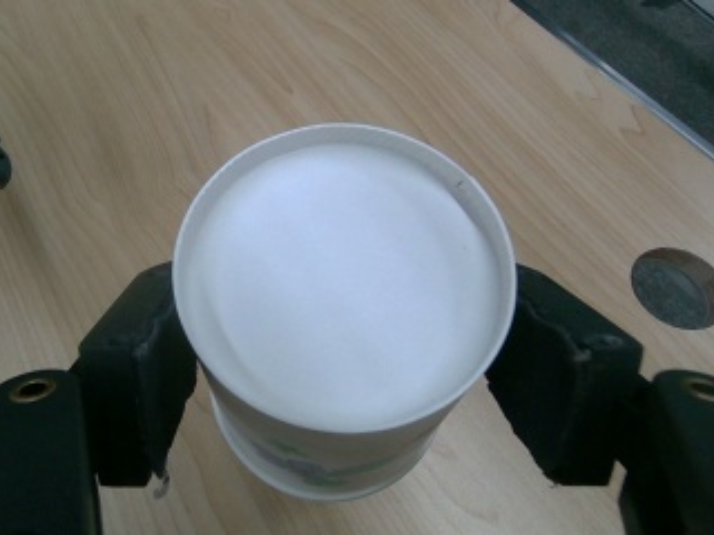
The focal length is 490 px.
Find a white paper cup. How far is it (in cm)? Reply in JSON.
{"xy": [344, 273], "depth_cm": 8.4}
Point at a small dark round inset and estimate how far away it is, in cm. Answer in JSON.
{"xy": [679, 286], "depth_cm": 27.8}
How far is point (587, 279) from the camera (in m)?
0.27
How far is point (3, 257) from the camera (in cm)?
30.5
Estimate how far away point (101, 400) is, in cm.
7.1
